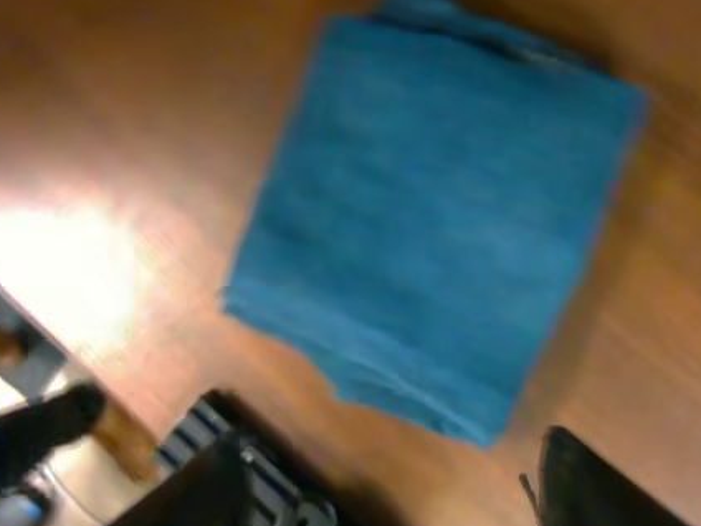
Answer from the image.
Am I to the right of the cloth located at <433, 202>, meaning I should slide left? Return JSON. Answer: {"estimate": false}
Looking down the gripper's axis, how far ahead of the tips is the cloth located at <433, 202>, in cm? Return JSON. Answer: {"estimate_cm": 22.4}
